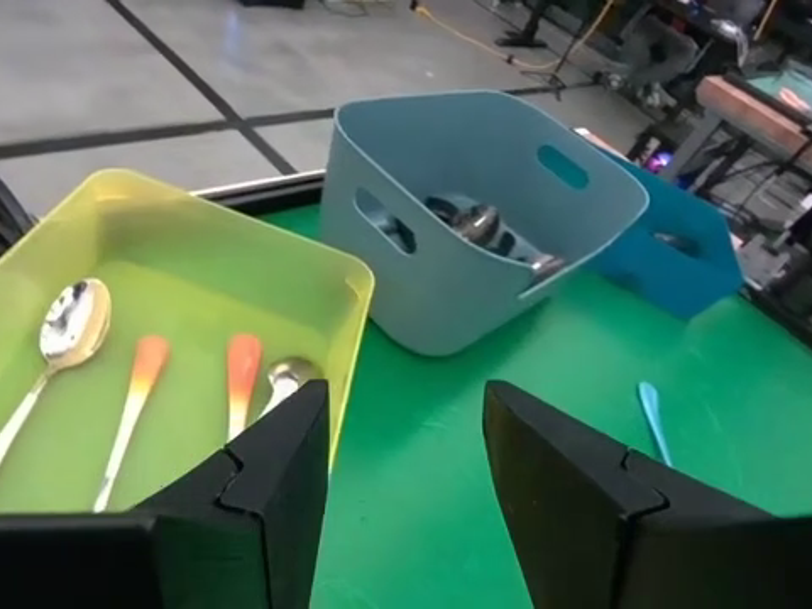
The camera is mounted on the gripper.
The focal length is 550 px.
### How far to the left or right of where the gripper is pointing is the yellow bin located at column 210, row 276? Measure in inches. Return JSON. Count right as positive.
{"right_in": -4.4}

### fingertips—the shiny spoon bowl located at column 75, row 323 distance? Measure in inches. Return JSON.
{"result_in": 10.4}

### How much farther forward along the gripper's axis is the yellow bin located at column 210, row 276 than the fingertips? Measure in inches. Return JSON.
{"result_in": 10.4}

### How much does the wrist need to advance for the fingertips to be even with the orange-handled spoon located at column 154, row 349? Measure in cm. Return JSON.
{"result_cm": 20.6}

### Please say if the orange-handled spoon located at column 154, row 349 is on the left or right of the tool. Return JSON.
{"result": "left"}

